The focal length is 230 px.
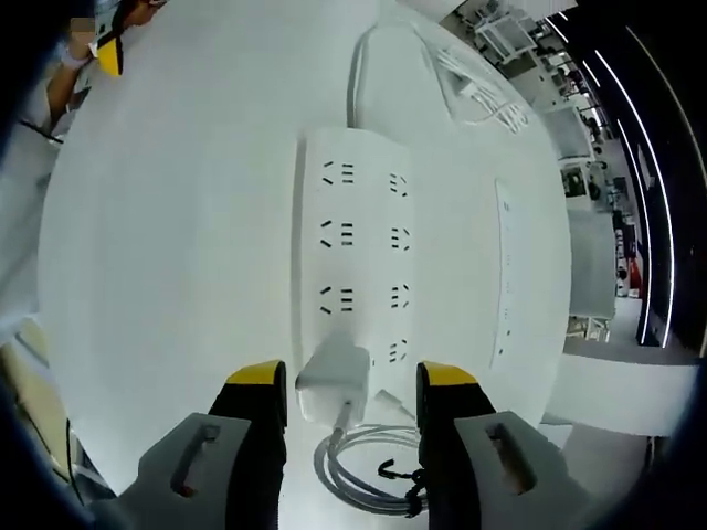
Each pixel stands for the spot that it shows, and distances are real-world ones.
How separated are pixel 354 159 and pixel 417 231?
3.80 inches

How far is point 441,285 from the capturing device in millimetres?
235

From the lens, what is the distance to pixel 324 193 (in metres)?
0.158

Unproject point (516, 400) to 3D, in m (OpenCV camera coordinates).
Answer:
(0.365, 0.301, 0.356)

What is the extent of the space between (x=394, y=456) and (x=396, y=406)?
9.4 cm

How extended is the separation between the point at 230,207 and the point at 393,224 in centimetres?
12.5

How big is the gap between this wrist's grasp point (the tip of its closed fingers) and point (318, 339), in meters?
0.043

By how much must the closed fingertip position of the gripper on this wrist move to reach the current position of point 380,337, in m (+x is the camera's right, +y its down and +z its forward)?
(0.010, -0.002, 0.039)

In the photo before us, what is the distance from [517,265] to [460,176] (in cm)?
19.0

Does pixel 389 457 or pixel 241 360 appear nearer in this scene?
pixel 241 360

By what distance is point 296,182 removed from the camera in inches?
6.90

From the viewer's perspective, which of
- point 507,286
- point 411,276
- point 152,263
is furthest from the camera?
point 507,286

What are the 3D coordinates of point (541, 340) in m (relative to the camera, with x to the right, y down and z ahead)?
(0.454, 0.182, 0.399)

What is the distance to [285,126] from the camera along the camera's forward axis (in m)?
0.171

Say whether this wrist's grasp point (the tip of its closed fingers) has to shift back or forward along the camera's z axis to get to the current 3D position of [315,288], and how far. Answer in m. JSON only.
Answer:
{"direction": "forward", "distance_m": 0.029}

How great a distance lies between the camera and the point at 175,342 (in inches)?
5.19

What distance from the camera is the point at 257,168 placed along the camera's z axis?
0.533ft

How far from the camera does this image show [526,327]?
0.344m

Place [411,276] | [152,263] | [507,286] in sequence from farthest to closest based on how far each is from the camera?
[507,286]
[411,276]
[152,263]

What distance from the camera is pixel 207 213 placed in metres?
0.146

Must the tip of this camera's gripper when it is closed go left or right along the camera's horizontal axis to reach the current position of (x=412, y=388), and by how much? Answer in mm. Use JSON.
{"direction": "right", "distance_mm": 54}

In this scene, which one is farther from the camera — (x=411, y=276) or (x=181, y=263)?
(x=411, y=276)

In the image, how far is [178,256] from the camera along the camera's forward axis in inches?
5.36

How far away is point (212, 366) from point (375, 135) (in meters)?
0.227

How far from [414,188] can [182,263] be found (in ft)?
0.718

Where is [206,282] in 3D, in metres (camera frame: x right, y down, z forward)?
(-0.106, 0.013, 0.146)

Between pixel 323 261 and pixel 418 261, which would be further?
pixel 418 261
